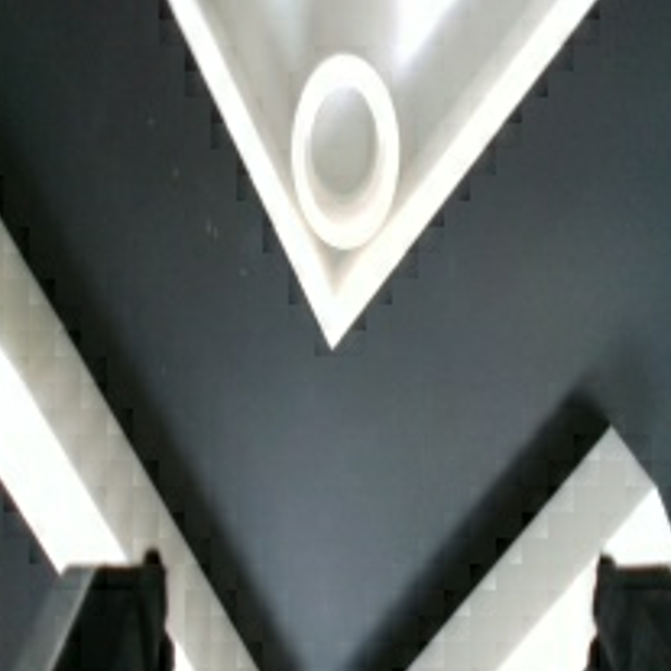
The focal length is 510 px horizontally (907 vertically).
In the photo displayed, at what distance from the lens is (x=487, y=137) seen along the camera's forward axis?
148 mm

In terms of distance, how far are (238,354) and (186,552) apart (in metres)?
0.051

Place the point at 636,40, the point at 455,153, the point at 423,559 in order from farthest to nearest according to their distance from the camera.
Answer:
the point at 423,559, the point at 636,40, the point at 455,153

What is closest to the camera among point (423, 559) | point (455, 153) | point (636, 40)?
point (455, 153)

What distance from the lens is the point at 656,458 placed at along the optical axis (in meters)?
0.204

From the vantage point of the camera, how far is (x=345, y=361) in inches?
7.62

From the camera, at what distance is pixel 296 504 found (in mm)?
204

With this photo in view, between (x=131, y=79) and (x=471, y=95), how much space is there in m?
0.113

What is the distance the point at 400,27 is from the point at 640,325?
11.2 cm

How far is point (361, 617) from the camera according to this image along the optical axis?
21.3 cm

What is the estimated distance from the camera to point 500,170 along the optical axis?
18.2cm

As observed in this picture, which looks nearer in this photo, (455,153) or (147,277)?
(455,153)

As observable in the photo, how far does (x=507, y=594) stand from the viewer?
0.194 m

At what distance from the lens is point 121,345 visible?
0.191 meters

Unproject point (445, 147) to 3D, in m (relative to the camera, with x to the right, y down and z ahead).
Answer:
(0.033, -0.032, 0.153)

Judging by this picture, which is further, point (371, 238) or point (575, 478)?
point (575, 478)

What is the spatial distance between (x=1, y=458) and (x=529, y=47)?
0.181 meters

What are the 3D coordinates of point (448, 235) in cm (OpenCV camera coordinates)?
(4.1, -2.1, 18.6)

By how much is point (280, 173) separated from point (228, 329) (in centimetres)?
4.8

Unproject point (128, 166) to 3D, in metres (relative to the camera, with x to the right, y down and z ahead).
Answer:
(-0.072, -0.033, 0.180)

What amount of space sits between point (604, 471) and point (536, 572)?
3.4cm

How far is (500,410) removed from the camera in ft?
0.650
